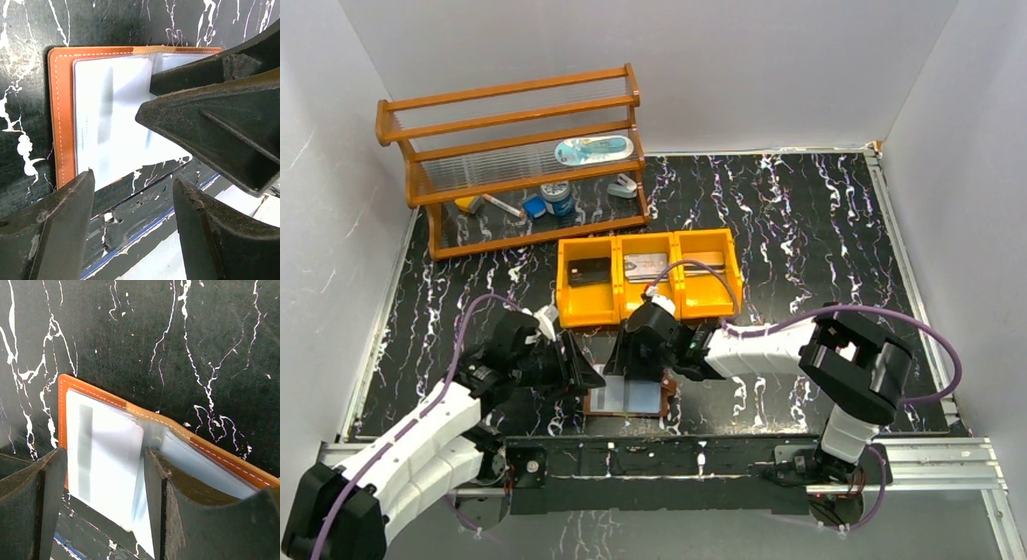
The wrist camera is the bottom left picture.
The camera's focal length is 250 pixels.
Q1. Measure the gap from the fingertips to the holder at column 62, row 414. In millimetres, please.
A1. 60

